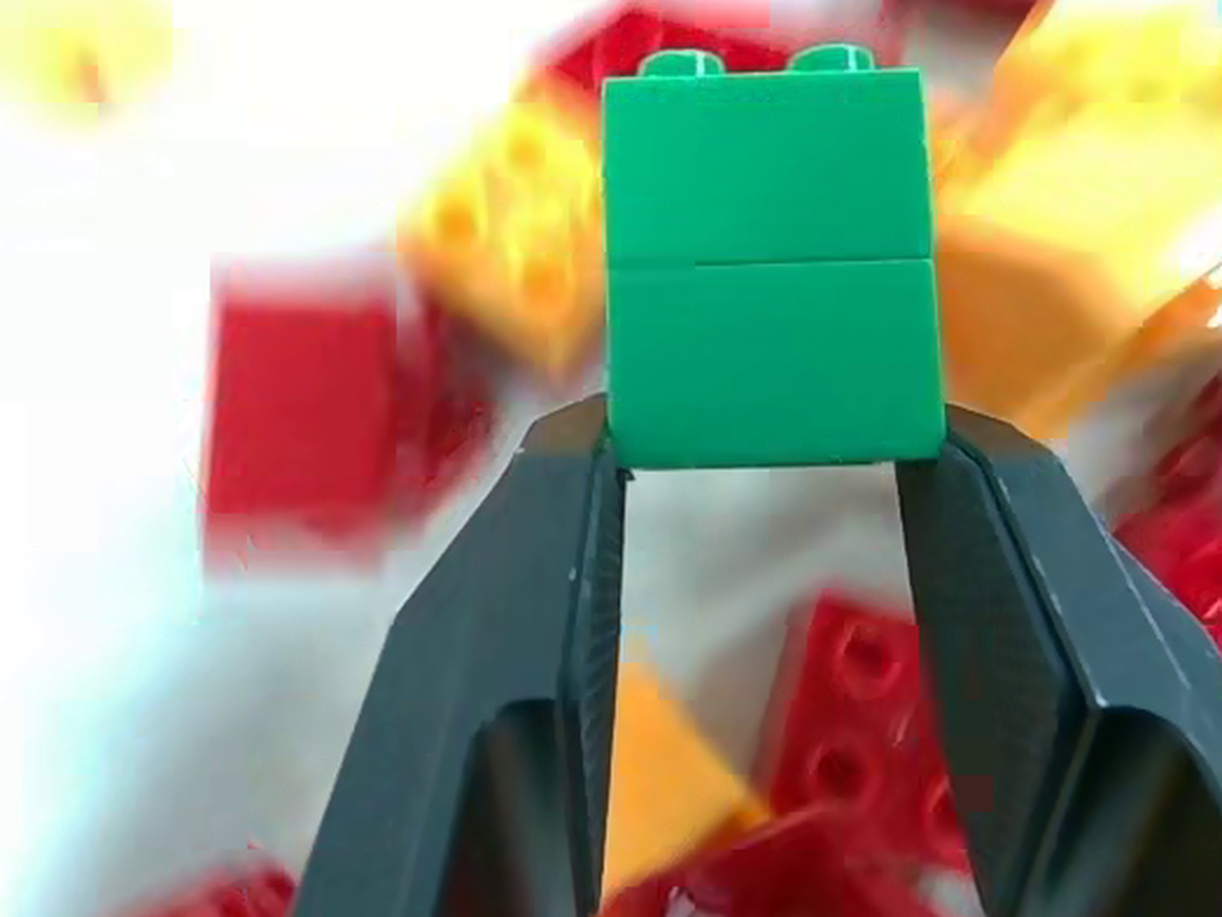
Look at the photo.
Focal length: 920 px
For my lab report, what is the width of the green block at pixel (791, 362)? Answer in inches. Approximately 0.7 inches.
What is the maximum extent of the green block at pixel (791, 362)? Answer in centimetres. Approximately 3.0 centimetres.
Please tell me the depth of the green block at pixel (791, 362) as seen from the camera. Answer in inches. Approximately 3.3 inches.
